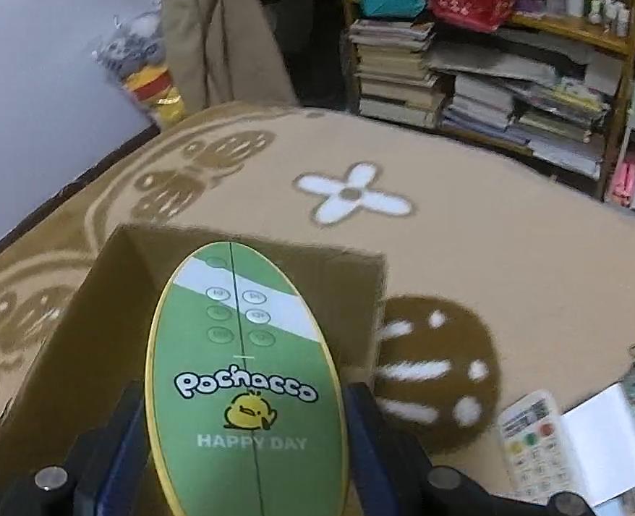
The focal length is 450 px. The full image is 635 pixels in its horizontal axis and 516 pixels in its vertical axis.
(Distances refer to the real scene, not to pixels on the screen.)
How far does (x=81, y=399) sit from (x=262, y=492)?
155 mm

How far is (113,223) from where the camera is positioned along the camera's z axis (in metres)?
0.427

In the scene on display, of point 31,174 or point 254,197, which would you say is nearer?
point 254,197

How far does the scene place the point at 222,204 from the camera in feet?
1.352

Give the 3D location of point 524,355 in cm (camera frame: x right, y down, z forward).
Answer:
(14.3, 6.3, 27.6)

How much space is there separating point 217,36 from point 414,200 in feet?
2.838

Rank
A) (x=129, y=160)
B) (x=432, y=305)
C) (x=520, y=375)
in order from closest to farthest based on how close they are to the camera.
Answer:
(x=520, y=375) → (x=432, y=305) → (x=129, y=160)

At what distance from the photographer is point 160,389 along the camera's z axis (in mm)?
100

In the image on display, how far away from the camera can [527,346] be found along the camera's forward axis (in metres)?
0.281

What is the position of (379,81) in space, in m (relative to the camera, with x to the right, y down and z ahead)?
(0.166, -0.441, 1.057)

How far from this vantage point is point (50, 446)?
0.575 feet

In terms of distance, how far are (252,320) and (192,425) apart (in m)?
0.038

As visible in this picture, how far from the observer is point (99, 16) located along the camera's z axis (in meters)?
0.993

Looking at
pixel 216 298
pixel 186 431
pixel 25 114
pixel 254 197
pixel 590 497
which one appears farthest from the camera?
pixel 25 114

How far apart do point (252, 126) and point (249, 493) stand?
19.77 inches

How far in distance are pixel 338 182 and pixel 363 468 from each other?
0.343 meters

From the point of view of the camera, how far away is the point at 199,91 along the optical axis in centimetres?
108.2

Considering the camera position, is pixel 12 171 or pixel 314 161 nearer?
pixel 314 161

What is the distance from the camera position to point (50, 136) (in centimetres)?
102.4

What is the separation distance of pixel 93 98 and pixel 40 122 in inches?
6.80

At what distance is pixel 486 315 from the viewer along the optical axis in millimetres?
300

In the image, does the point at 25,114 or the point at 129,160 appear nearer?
the point at 129,160

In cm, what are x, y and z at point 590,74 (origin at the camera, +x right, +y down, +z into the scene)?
(64.3, -41.7, 82.2)
